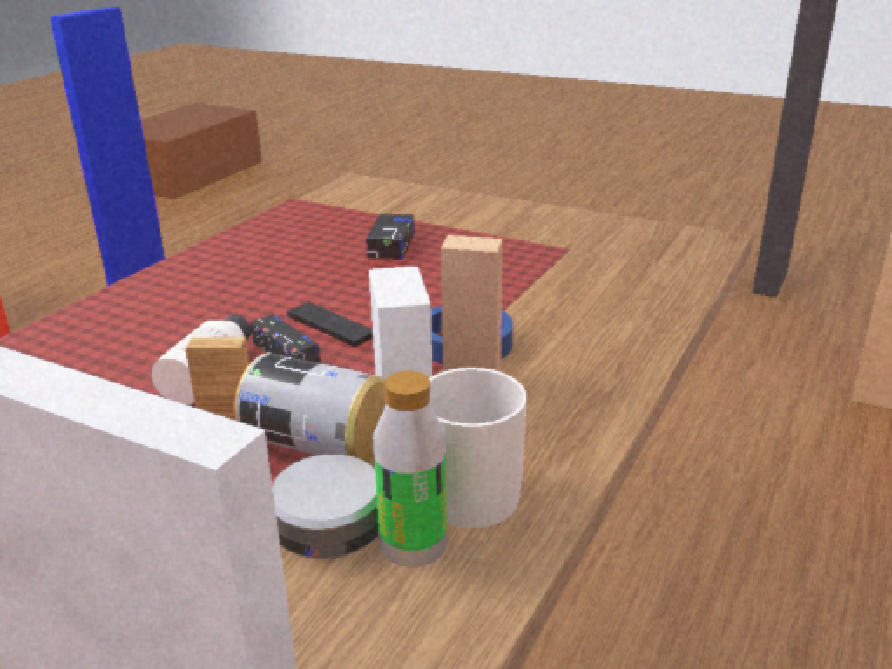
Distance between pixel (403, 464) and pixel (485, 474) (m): 0.078
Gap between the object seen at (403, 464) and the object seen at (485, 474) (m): 0.005
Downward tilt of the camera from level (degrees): 28
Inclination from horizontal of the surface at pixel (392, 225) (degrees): 0
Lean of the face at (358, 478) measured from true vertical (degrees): 90
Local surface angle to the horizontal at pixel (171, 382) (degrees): 90
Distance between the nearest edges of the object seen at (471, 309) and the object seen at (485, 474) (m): 0.116
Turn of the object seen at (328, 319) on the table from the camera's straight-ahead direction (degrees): 48
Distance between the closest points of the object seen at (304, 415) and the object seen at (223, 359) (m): 0.015
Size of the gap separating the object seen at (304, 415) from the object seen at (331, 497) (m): 0.006
